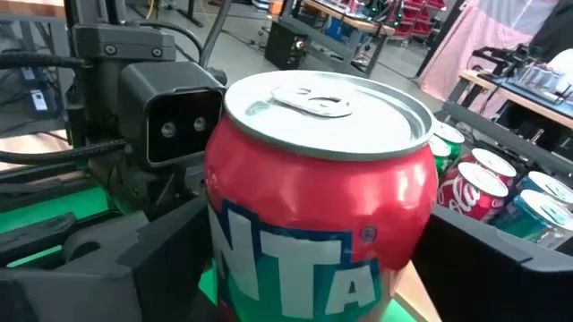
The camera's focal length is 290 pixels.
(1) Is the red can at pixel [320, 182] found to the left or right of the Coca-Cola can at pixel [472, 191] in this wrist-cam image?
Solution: Left.
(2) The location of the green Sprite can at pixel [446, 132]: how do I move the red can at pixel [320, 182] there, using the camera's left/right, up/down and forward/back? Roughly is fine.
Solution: 210 mm to the right, 39 mm up, 327 mm forward.
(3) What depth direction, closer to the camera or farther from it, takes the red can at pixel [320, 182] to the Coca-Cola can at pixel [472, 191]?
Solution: Farther.
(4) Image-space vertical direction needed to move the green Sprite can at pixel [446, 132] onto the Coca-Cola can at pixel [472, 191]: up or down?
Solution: Down.
